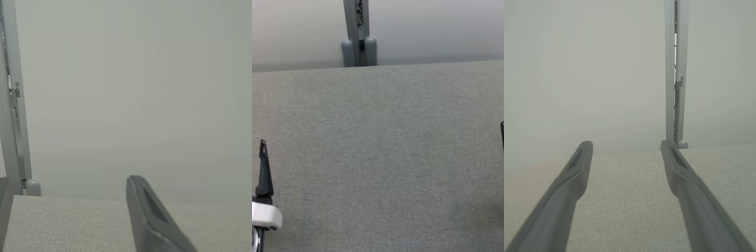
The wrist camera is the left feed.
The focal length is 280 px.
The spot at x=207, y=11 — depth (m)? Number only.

0.624

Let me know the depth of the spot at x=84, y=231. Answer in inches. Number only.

13.9

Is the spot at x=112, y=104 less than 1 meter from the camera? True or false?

true

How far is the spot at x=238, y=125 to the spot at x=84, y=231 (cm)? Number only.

46.9

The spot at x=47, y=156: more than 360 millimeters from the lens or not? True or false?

true

